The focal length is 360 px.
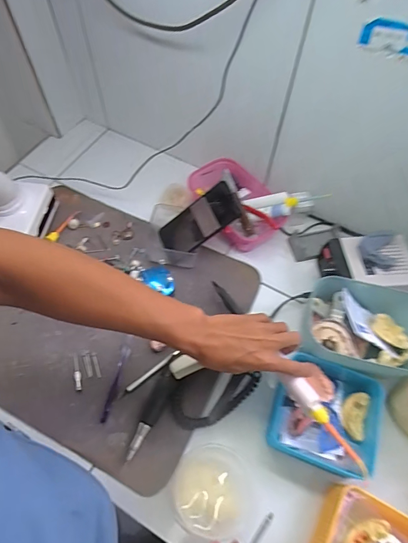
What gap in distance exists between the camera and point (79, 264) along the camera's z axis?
340 millimetres

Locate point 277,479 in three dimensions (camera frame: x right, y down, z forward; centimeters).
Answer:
(10.2, 28.9, 51.0)

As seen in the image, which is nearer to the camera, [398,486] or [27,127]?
[398,486]

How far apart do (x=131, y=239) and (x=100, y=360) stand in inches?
9.16

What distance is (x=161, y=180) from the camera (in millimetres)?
687

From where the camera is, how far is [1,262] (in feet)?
0.980

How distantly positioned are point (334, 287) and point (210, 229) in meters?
0.220

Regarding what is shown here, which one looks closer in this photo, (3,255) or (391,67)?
(3,255)

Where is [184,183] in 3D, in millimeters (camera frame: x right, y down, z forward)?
(-38, -176, 702)

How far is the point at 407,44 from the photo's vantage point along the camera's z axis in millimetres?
411

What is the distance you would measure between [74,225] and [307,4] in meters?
0.513

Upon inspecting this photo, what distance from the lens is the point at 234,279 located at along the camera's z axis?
0.659 metres

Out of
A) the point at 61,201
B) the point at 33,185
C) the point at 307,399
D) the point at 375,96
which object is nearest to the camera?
the point at 307,399

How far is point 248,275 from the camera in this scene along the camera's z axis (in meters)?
0.663

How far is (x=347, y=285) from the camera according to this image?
1.753 feet

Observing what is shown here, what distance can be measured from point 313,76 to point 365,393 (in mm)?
475

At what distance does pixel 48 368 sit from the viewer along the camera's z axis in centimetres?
57.0

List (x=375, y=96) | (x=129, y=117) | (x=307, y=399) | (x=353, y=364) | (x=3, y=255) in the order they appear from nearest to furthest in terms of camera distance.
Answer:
(x=3, y=255) → (x=307, y=399) → (x=353, y=364) → (x=375, y=96) → (x=129, y=117)

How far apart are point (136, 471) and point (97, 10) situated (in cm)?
72.3

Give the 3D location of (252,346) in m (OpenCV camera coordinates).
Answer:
(0.059, 0.091, 0.440)

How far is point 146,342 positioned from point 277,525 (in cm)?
30.8

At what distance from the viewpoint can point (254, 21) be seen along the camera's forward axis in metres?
0.427
